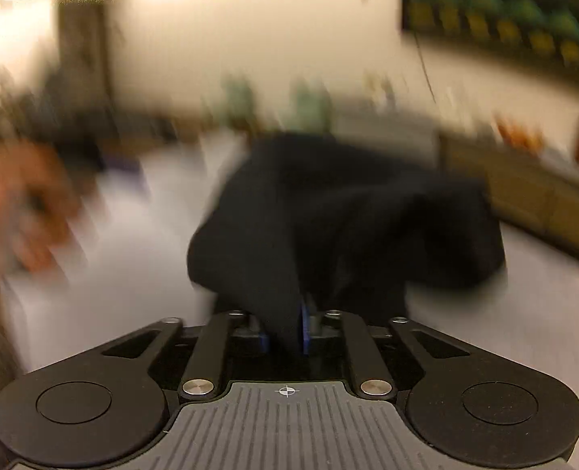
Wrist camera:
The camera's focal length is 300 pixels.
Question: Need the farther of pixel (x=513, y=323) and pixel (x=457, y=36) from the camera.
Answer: Pixel (x=457, y=36).

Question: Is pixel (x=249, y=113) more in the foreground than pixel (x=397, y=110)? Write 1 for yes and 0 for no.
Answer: 0

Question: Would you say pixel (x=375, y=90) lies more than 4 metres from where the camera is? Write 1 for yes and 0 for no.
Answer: 0

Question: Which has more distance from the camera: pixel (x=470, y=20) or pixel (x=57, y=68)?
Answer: Pixel (x=57, y=68).

